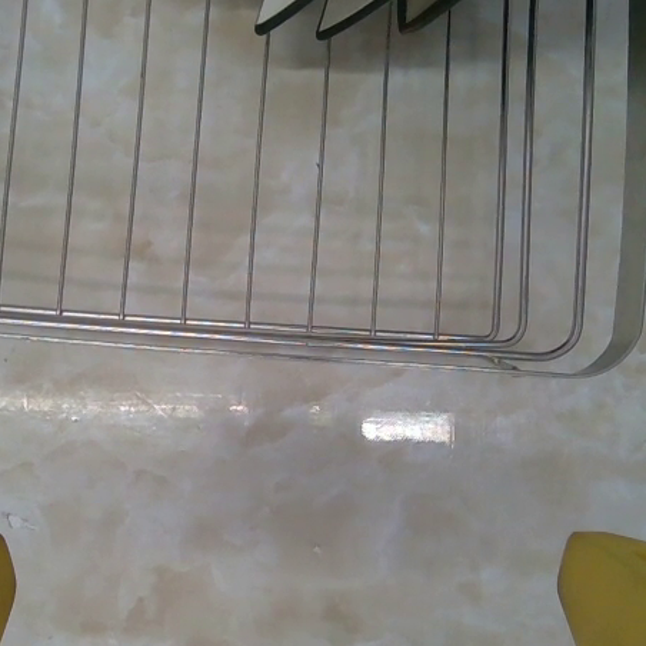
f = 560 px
Question: Please say distance from gripper finger tip until the dish rack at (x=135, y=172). Measure in millimetres.
Answer: 252

